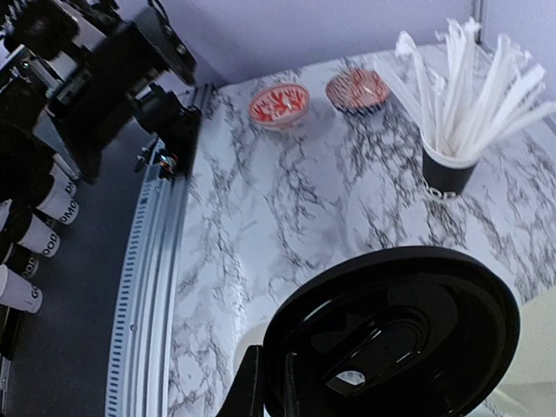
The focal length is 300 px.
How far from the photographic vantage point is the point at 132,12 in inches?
21.66

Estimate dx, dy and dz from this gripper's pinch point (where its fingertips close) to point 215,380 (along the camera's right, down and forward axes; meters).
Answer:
(-0.074, 0.174, 0.249)

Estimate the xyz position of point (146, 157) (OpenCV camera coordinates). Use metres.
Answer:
(-0.289, -0.113, 0.650)

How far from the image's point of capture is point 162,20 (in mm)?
185

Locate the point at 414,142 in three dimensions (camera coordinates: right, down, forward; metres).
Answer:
(0.238, -0.105, 0.450)

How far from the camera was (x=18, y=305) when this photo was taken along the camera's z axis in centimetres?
45.9

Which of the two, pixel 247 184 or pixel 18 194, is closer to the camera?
pixel 247 184

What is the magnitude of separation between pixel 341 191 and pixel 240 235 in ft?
0.551

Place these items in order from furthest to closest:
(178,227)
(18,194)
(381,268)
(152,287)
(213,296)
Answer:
(18,194) > (178,227) > (152,287) > (213,296) > (381,268)

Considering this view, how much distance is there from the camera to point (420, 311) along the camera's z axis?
94mm

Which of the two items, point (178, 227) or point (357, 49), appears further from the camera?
point (357, 49)

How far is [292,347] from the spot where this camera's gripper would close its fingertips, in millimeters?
12

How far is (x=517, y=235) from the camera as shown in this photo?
0.315m

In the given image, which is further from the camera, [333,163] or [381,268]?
[333,163]

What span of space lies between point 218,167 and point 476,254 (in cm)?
45.3

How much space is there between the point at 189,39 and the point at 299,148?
0.406 metres

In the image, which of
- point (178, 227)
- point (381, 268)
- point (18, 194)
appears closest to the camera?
point (381, 268)

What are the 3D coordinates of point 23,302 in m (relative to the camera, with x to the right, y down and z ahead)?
(-0.533, 0.207, 0.467)

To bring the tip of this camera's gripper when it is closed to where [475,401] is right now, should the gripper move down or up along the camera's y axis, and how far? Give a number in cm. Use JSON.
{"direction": "down", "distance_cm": 3.2}

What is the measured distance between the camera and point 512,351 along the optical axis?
0.272 ft

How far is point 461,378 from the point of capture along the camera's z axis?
0.314 ft

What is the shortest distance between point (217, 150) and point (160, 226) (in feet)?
0.607

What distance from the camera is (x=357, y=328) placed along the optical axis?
0.098m

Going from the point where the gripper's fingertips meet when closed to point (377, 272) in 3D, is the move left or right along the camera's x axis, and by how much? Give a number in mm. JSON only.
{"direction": "right", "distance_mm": 30}

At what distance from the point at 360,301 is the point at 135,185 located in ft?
2.022

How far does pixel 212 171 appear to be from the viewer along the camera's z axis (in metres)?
0.551

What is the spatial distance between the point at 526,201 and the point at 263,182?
427mm
